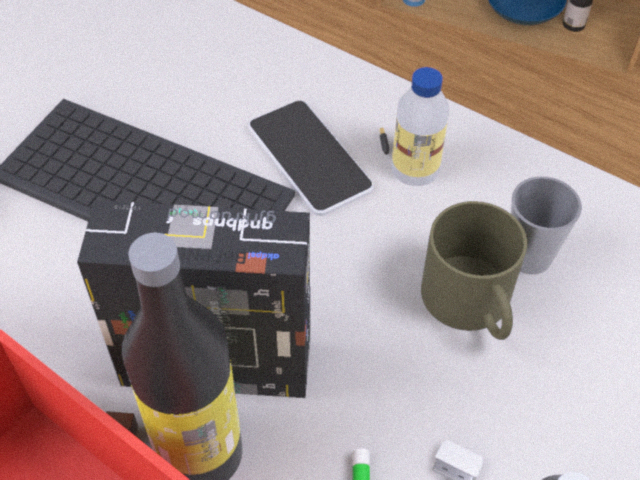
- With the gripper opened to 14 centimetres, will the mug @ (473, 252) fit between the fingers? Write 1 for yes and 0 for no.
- 1
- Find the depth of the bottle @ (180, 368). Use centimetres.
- Approximately 64.2 centimetres.
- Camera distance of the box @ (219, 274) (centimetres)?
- Approximately 70.0 centimetres.
